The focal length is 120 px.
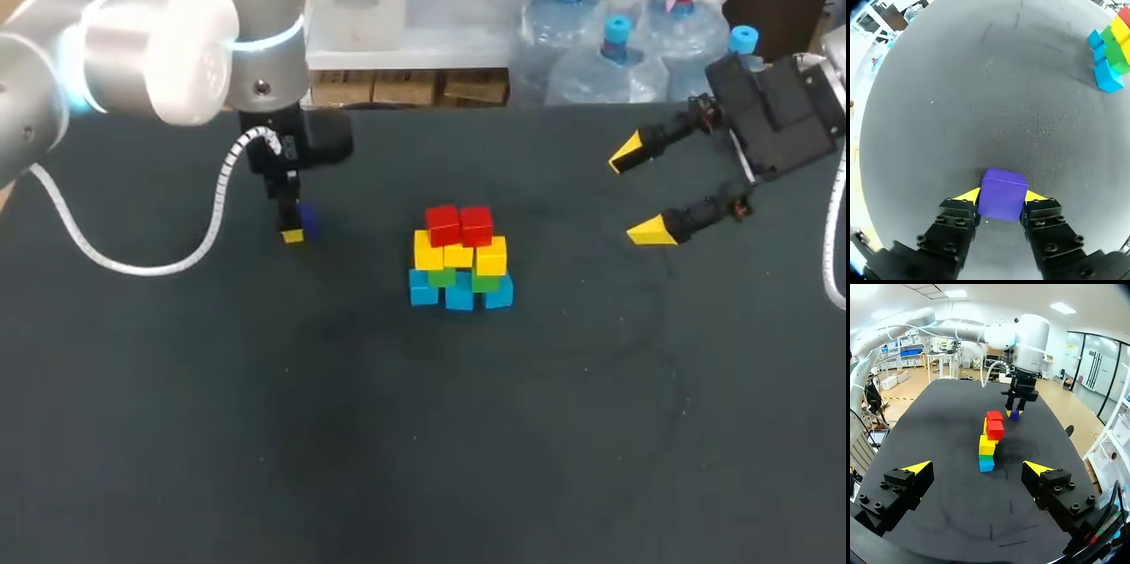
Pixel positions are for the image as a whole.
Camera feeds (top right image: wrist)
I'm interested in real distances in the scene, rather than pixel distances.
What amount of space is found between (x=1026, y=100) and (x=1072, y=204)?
0.122 metres

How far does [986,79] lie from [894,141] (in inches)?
4.82

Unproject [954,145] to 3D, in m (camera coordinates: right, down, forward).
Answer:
(-0.032, 0.005, 0.107)

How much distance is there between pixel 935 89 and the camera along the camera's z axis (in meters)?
0.109

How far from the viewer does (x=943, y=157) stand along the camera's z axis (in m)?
0.107

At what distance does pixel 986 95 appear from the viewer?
0.348 feet

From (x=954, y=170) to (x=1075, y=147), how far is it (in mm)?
120

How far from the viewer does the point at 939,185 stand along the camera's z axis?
0.107 m

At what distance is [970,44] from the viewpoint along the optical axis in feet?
0.355

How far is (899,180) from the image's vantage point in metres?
0.110

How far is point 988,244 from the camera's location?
0.104m

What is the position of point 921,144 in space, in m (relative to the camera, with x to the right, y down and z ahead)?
(-0.068, 0.004, 0.109)

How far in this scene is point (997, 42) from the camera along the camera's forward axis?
0.350ft

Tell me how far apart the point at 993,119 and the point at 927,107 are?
0.067 meters
